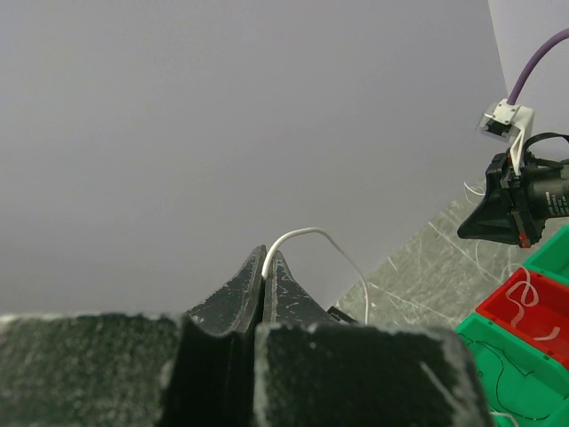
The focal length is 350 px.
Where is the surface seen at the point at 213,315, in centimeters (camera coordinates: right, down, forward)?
(-1.6, 2.3, 7.9)

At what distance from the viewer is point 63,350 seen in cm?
3.2

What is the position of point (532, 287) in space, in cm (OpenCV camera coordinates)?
(43.7, 12.6, 60.3)

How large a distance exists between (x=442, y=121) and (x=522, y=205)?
55.8cm

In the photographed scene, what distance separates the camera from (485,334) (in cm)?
58.4

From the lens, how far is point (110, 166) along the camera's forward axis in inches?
24.27

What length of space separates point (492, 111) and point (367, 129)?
0.430 m

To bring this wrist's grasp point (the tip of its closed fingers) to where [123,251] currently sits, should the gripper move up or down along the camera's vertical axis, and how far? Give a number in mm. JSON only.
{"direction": "down", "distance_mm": 51}

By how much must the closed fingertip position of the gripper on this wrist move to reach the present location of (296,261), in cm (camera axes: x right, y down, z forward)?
(3.7, 8.9, 67.2)

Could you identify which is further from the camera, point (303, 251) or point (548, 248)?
point (303, 251)

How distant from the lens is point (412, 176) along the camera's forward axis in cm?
87.8

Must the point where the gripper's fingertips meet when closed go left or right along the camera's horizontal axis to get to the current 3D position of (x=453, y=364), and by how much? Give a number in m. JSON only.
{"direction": "right", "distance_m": 0.022}

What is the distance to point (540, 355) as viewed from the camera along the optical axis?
1.633 feet

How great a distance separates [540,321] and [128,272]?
2.509 ft

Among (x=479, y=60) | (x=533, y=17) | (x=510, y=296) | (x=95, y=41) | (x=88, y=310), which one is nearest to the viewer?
(x=95, y=41)

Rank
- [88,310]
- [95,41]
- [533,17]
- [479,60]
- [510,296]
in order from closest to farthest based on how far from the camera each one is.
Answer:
[95,41] → [510,296] → [88,310] → [533,17] → [479,60]

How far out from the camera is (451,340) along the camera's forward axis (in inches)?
1.32

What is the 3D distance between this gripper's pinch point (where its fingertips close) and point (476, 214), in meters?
0.378

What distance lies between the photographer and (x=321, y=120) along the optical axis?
74.1 centimetres

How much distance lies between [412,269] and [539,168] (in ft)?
1.666

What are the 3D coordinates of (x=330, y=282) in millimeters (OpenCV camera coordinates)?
(118, 168, 878)

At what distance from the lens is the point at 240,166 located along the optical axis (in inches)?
27.78

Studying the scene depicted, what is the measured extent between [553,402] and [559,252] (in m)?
0.261

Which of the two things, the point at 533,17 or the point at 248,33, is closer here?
the point at 248,33

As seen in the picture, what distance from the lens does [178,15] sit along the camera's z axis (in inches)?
23.03

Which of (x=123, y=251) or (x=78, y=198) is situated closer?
(x=78, y=198)

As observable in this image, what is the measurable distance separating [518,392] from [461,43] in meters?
0.743
